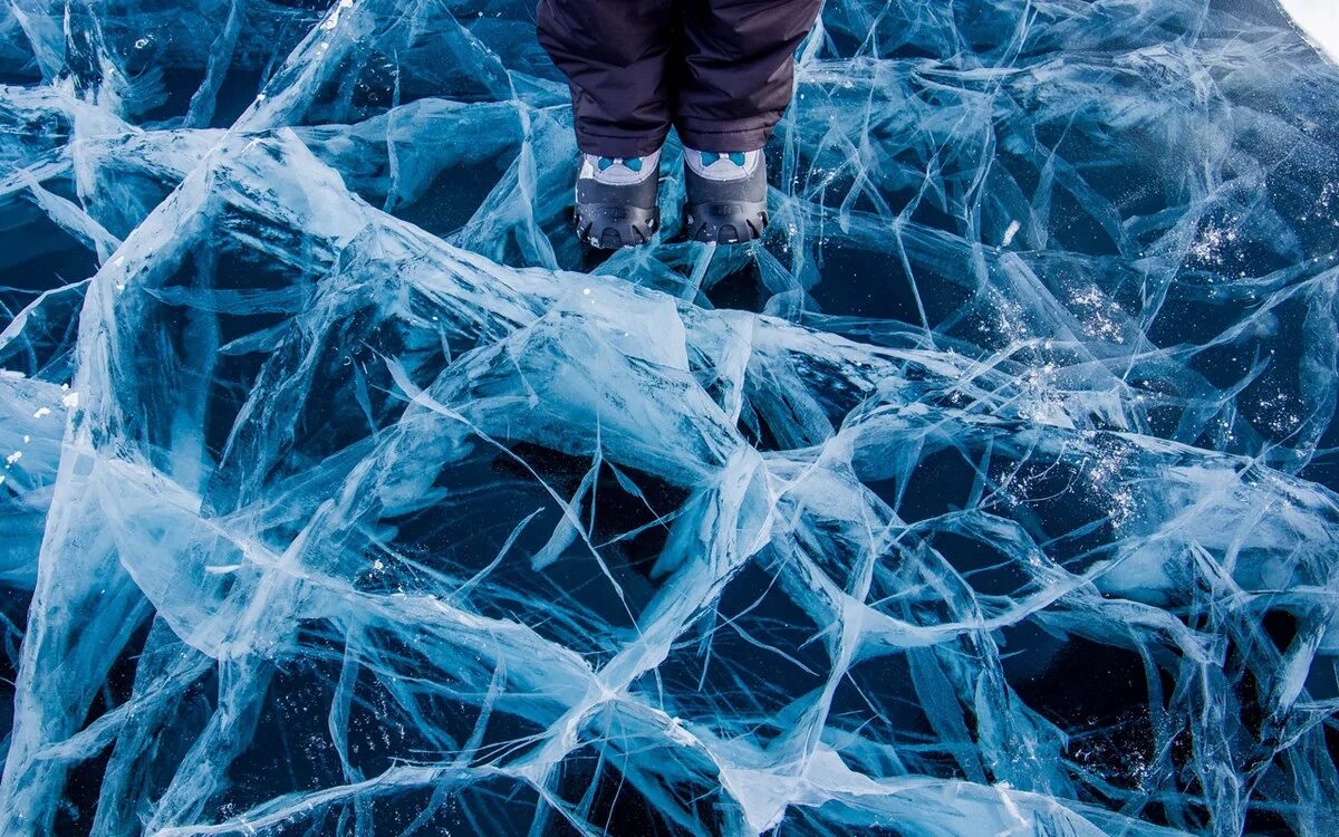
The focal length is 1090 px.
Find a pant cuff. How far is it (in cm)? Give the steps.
Pixel: (724, 134)
Opposite edges: (678, 134), (770, 134)
Size in the image = 770 − 678 = 92 px
Real size ≈ 13.0 cm
Distance from the camera = focal length × real size / size in the image = 1090 × 13.0 / 92 = 154.0 cm
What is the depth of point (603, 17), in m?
1.384
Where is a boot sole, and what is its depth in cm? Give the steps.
Pixel: (728, 221)
Opposite edges: (687, 223), (766, 219)
Size in the image = √((766 − 687)² + (223 − 219)²) = 79 px
Real size ≈ 11.8 cm
Distance from the camera = focal length × real size / size in the image = 1090 × 11.8 / 79 = 162.8 cm
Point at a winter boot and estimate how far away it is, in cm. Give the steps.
Pixel: (617, 200)
Opposite edges: (603, 249), (631, 156)
Size in the image = √((631 − 603)² + (249 − 156)²) = 97 px
Real size ≈ 14.2 cm
Distance from the camera = focal length × real size / size in the image = 1090 × 14.2 / 97 = 159.6 cm
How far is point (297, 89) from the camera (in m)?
1.781
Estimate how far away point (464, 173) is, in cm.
170.8
